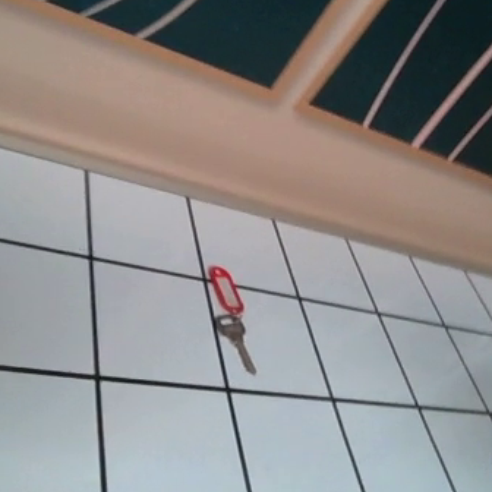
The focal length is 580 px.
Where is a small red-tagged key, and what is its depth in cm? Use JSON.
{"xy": [226, 292], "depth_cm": 48.7}
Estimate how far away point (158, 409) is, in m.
0.38
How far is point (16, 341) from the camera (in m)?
0.36
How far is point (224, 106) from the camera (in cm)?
53.3
